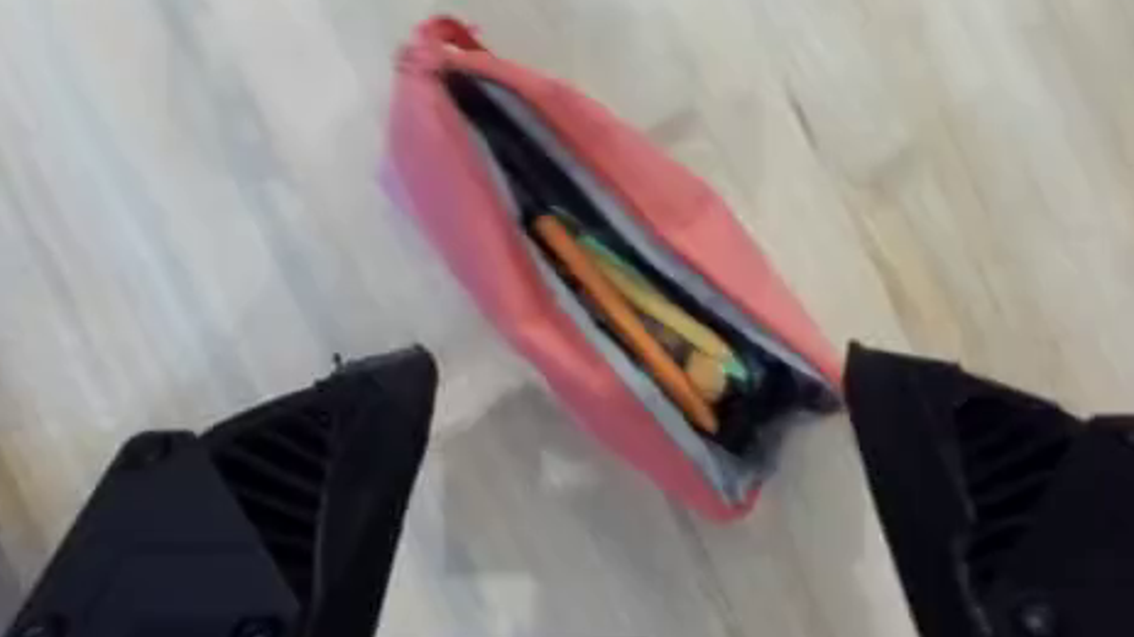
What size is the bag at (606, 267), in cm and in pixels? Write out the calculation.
True span ≈ 21.6 cm
Opposite edges: (400, 61), (778, 439)
Span in pixels = √((778 − 400)² + (439 − 61)²) = 535 px
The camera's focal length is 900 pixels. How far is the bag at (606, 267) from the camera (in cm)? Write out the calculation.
Depth = focal length × true span ÷ span in pixels = 900 × 21.6 ÷ 535 = 36.3 cm
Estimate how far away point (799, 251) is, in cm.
42.4
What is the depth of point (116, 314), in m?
0.402
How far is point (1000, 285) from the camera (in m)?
0.431
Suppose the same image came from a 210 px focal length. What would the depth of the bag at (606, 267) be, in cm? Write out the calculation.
Depth = focal length × true span ÷ span in pixels = 210 × 21.6 ÷ 535 = 8.5 cm
